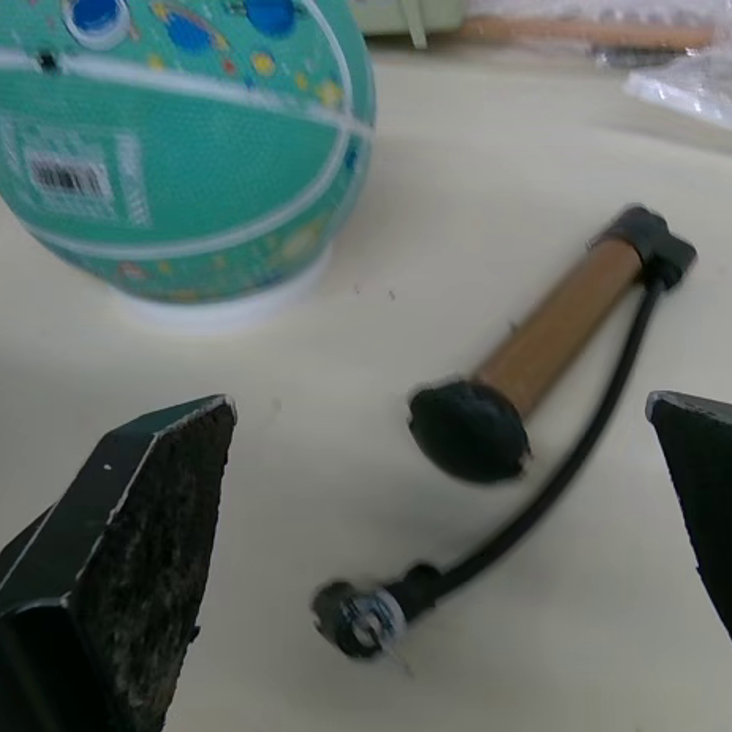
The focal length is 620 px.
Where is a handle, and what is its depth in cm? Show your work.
Pixel: (538, 351)
Opposite edges: (543, 302), (586, 341)
Apparent span = sqrt((586 - 543)^2 + (341 - 302)^2) = 58 px
True span ≈ 2.4 cm
Depth = focal length * true span / apparent span = 620 * 2.4 / 58 = 25.7 cm
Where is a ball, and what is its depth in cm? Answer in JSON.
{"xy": [181, 146], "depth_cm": 21.2}
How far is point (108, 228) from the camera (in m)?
0.226
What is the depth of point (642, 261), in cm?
28.2
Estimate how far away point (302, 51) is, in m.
0.227
